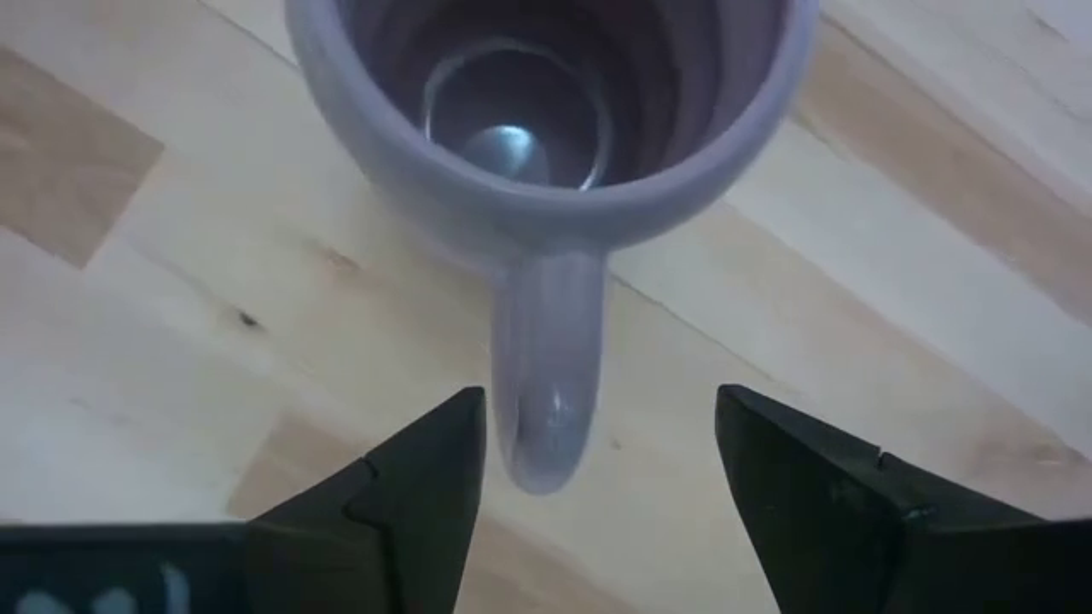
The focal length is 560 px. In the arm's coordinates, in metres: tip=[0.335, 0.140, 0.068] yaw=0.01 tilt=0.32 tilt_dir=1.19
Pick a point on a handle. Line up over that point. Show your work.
Handle: pixel (551, 289)
Where the gripper would land: (550, 348)
Error right in the image ≈ -0.012 m
Error up in the image ≈ 0.022 m
Image right, in the arm's axes = (cos(yaw), sin(yaw)) = (cos(0.01), sin(0.01)) = (1.000, 0.010)
Image up, in the arm's axes = (-sin(yaw), cos(yaw)) = (-0.010, 1.000)
Move = error right × image right + error up × image up = -0.012 × (1.000, 0.010) + 0.022 × (-0.010, 1.000) = (-0.012, 0.022) m
New position = tip + move = (0.335, 0.140) + (-0.012, 0.022) = (0.323, 0.162) m
Length of the move = √((-0.012)² + 0.022²) = 0.025 m
Lined up before moving (within 0.02 m)? 0.025 ≥ 0.02, so no
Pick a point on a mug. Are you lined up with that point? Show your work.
Mug: pixel (551, 121)
Where the gripper would land: (550, 348)
Error right in the image ≈ 0.001 m
Error up in the image ≈ 0.076 m
Image right, in the arm's axes = (cos(yaw), sin(yaw)) = (cos(0.01), sin(0.01)) = (1.000, 0.010)
Image up, in the arm's axes = (-sin(yaw), cos(yaw)) = (-0.010, 1.000)
Move = error right × image right + error up × image up = 0.001 × (1.000, 0.010) + 0.076 × (-0.010, 1.000) = (0.000, 0.076) m
New position = tip + move = (0.335, 0.140) + (0.000, 0.076) = (0.335, 0.216) m
Length of the move = √(0.000² + 0.076²) = 0.076 m
Lined up (within 0.02 m)? 0.076 ≥ 0.02, so no
